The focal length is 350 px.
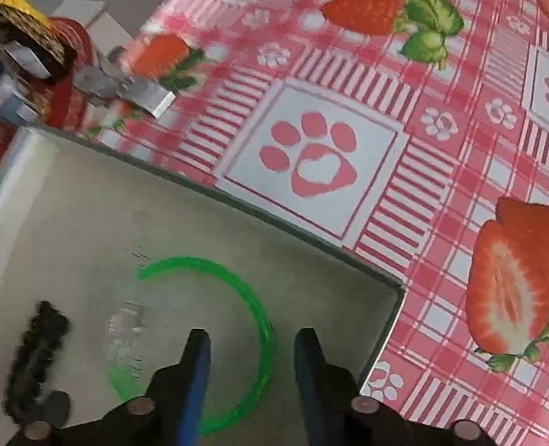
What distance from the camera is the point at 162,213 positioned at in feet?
0.511

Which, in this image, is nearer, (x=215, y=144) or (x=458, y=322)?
(x=458, y=322)

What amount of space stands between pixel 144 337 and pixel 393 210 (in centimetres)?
12.5

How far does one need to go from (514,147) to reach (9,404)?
1.026 feet

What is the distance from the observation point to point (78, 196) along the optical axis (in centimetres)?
17.1

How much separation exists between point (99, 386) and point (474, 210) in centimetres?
19.6

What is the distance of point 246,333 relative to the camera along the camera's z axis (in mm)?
137

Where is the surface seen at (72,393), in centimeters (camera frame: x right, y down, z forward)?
(-10.2, 8.6, 14.0)

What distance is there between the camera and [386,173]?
0.504ft

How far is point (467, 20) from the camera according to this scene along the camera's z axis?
0.172m

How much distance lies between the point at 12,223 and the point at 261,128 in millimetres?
158

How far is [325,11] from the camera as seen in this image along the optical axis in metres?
0.187

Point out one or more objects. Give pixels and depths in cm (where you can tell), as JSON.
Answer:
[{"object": "clip", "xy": [36, 359], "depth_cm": 14.2}, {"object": "tray", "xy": [202, 195], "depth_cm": 13.1}, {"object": "bangle", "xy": [203, 263]}, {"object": "pink strawberry tablecloth", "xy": [429, 150], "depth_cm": 15.3}]

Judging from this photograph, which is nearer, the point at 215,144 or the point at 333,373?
the point at 333,373

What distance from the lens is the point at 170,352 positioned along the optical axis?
0.139 m

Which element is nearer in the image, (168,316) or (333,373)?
(333,373)

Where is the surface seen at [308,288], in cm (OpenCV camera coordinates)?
(1.3, 2.6, 13.5)

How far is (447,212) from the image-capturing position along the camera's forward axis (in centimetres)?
14.4
